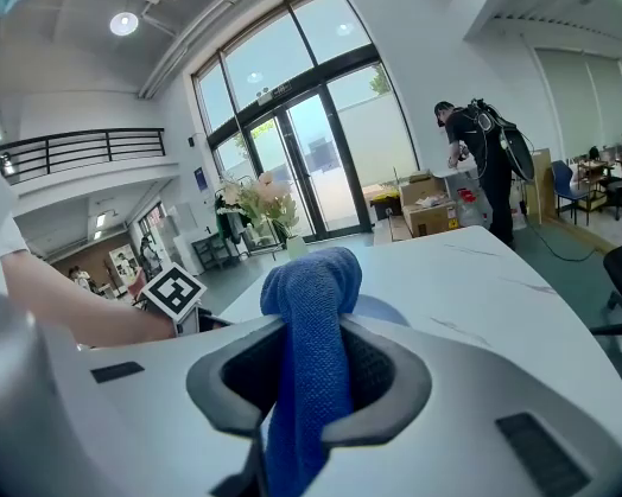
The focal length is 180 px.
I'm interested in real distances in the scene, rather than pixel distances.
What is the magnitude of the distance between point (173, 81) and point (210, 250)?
3.941 metres

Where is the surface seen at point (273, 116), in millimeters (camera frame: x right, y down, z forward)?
(-622, -2112, 2402)

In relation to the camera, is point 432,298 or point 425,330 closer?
point 425,330

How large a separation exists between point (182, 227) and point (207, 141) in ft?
6.223

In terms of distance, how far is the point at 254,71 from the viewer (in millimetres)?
2137

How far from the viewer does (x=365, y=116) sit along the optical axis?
202.9 cm

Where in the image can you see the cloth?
[313,281]

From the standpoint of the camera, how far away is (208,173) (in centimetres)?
296.1

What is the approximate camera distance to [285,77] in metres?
2.064

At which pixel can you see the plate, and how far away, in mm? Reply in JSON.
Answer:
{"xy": [384, 305], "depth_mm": 263}

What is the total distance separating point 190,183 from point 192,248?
139.7 centimetres

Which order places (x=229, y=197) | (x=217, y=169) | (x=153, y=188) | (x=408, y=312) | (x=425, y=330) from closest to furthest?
(x=425, y=330) < (x=408, y=312) < (x=229, y=197) < (x=217, y=169) < (x=153, y=188)

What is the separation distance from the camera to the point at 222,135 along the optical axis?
2.783m

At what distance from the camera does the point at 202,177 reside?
9.978ft

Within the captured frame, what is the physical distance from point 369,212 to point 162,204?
5286mm

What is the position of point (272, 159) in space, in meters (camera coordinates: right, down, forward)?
(-0.656, -1.477, 2.727)

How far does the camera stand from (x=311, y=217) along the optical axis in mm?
2892

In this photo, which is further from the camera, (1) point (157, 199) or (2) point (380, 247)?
(1) point (157, 199)

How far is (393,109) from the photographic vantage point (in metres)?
1.846
